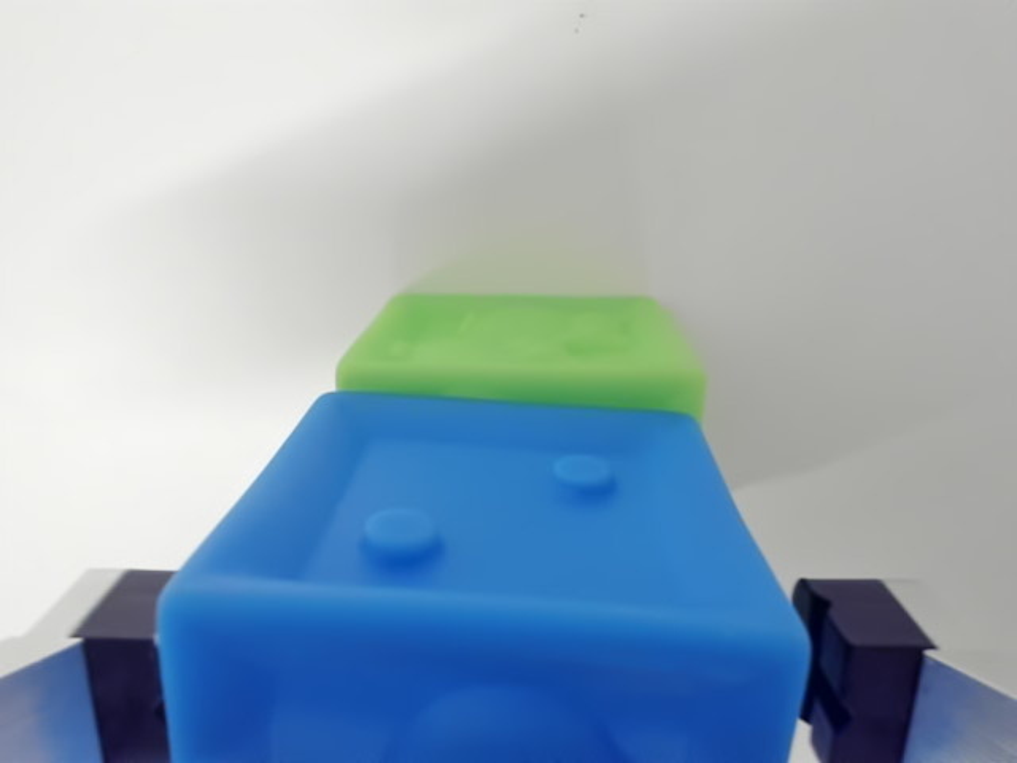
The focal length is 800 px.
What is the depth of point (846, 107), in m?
0.152
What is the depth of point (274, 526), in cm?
7.7
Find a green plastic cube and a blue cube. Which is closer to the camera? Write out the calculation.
Green plastic cube: at (556, 350), depth ≈ 12.8 cm
Blue cube: at (450, 580), depth ≈ 7.1 cm
Compare the depths: 7.1 < 12.8
Answer: blue cube
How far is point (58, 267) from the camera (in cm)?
16.3
